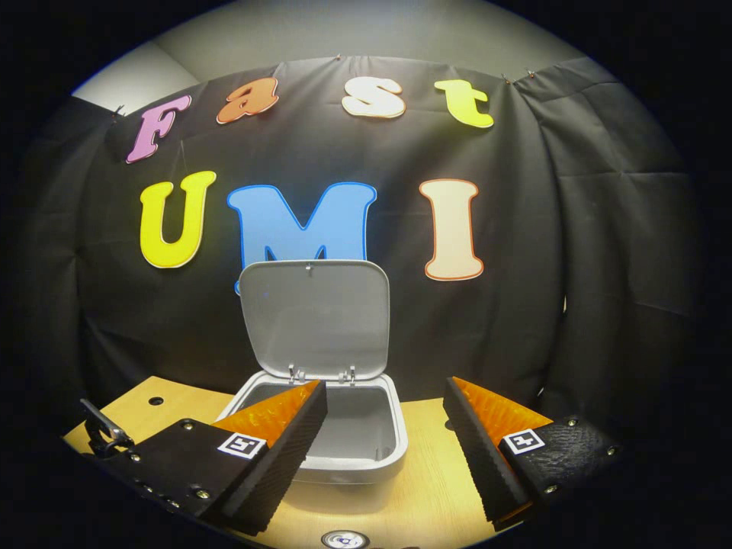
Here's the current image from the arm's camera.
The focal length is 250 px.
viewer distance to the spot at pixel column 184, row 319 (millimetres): 517
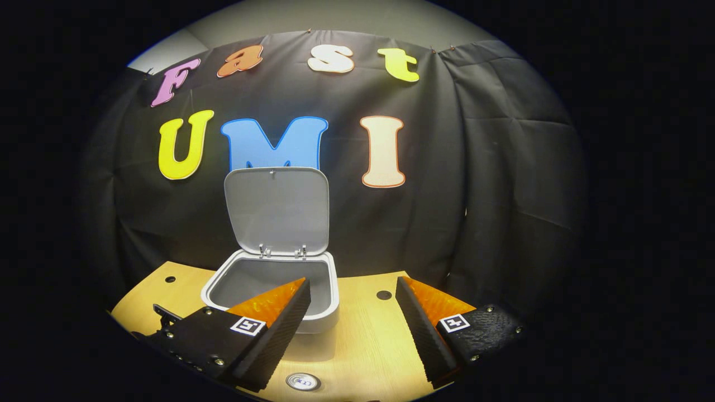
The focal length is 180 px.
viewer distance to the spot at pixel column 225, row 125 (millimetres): 424
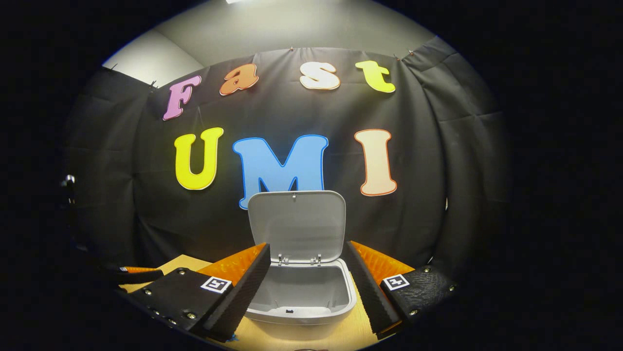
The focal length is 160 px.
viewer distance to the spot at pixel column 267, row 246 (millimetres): 140
